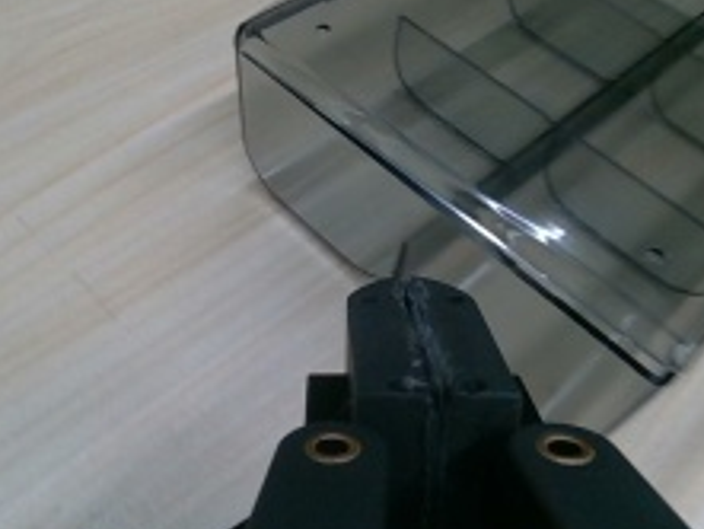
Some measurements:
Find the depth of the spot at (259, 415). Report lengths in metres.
0.162 m

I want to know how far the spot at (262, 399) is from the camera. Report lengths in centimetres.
16.5 cm

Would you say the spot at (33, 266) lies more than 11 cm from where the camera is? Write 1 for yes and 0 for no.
1

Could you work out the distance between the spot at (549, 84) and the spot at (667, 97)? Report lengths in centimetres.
4.1 cm

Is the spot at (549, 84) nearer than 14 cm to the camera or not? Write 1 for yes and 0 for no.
0

